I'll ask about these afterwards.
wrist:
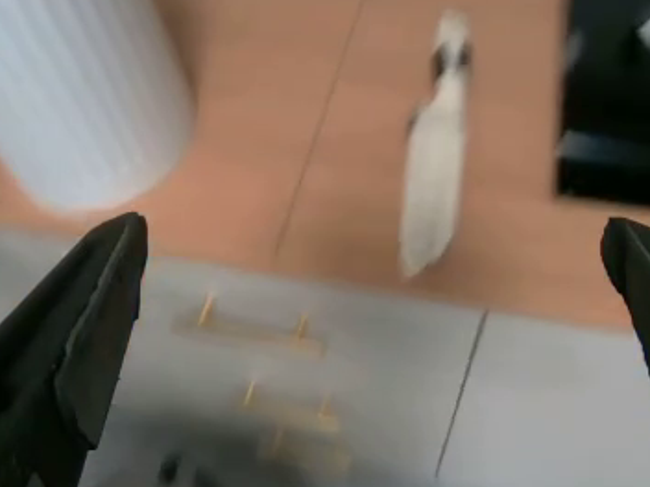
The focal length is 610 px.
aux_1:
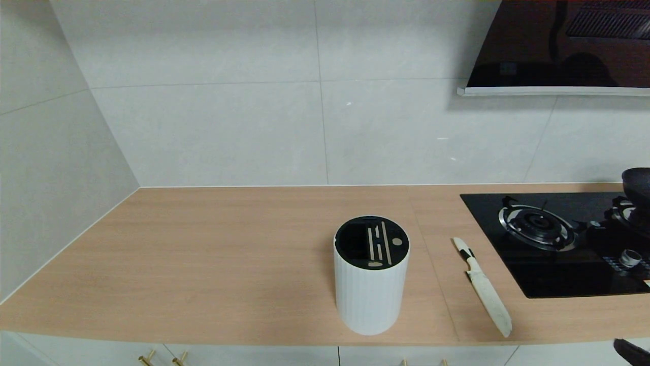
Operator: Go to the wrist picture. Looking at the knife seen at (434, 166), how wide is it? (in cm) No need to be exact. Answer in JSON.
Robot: {"estimate_cm": 4}
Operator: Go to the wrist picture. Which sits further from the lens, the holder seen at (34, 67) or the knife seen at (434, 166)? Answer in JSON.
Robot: {"estimate": "knife"}
